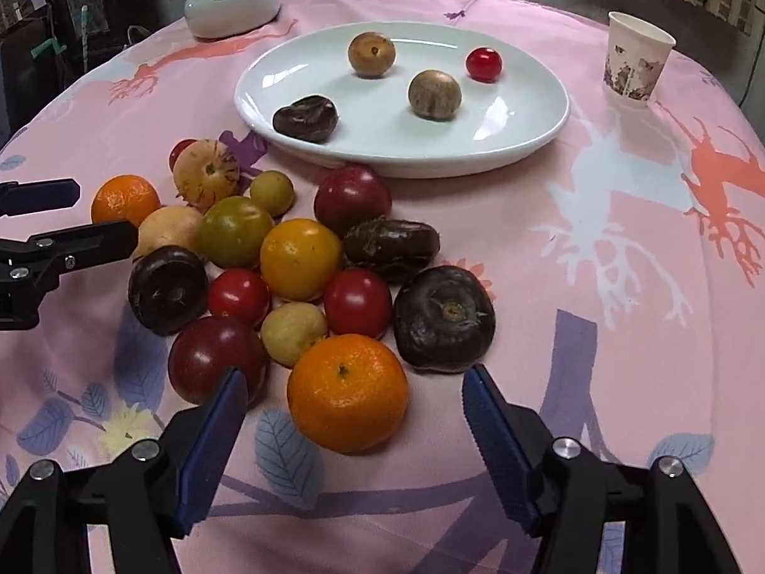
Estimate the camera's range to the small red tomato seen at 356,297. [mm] 159 mm
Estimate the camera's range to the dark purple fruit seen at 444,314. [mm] 154 mm
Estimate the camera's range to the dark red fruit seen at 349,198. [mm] 183 mm
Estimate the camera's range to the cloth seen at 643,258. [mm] 182 mm
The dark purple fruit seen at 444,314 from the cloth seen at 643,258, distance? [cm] 13.8 cm
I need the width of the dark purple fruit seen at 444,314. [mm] 43 mm
